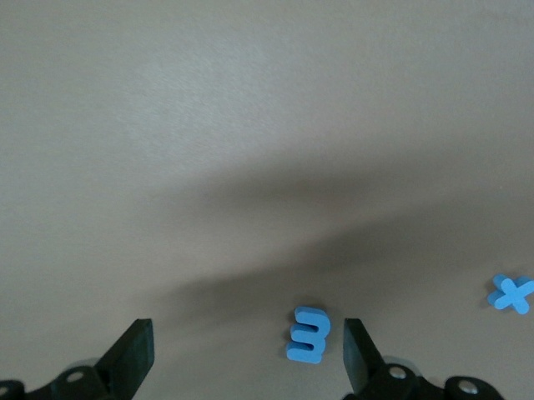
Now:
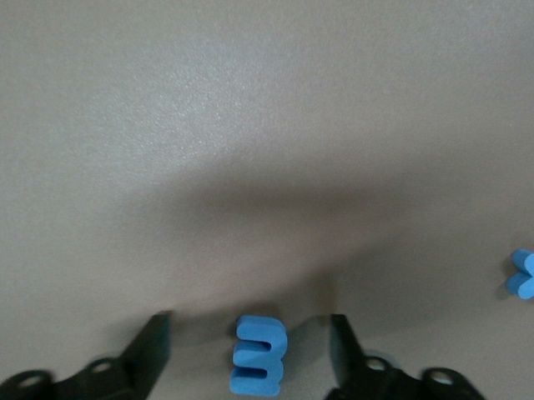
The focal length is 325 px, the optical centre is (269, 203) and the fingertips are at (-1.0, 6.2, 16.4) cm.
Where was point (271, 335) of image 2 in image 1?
[319, 321]
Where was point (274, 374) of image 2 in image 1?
[319, 348]
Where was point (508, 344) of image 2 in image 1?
[484, 340]
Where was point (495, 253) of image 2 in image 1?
[481, 275]
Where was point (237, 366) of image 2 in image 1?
[293, 341]
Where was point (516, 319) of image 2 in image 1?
[492, 323]
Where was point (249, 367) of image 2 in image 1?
[302, 342]
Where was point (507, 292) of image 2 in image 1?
[487, 303]
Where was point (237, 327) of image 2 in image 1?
[295, 314]
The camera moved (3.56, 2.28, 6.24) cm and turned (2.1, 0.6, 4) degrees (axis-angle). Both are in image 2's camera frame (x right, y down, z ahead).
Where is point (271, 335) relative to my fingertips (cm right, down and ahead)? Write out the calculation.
In image 1: (319, 321)
Lens distortion: small
Without the rotation = (319, 321) rotated by (-2.1, -0.6, -4) degrees = (325, 331)
Disparity in x = 325 - 271 = 54 px
Pixels from centre = 325 - 269 = 56 px
Depth = (focal length * move right - pixels from centre * move ahead) / disparity = (325 * 3.56 - 56 * 6.24) / 54 = (1157 - 349.44) / 54 = 807.56 / 54 = 15.0 cm
Right of the camera = (x - centre x) * depth / focal length = (271 - 269) * 15.0 / 325 = 0.1 cm
Down from the camera = (y - centre y) * depth / focal length = (335 - 203) * 15.0 / 325 = 6.1 cm
From the fingertips = (right, down, depth) - fingertips = (0.1, 6.1, 15.0) - (-1.0, 6.2, 16.4) = (1.1, -0.1, -1.4) cm
Is that point where the fingertips would close? yes
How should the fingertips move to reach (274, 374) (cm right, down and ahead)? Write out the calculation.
In image 1: (319, 348)
Lens distortion: small
Without the rotation = (319, 348) rotated by (-2.1, -0.6, -4) degrees = (327, 358)
Disparity in x = 327 - 274 = 53 px
Pixels from centre = 327 - 269 = 58 px
Depth = (focal length * move right - pixels from centre * move ahead) / disparity = (325 * 3.56 - 58 * 6.24) / 53 = (1157 - 361.92) / 53 = 795.08 / 53 = 15.0 cm
Right of the camera = (x - centre x) * depth / focal length = (274 - 269) * 15.0 / 325 = 0.2 cm
Down from the camera = (y - centre y) * depth / focal length = (374 - 203) * 15.0 / 325 = 7.9 cm
From the fingertips = (right, down, depth) - fingertips = (0.2, 7.9, 15.0) - (-1.0, 6.2, 16.4) = (1.2, 1.7, -1.4) cm
Is that point where the fingertips would close? maybe
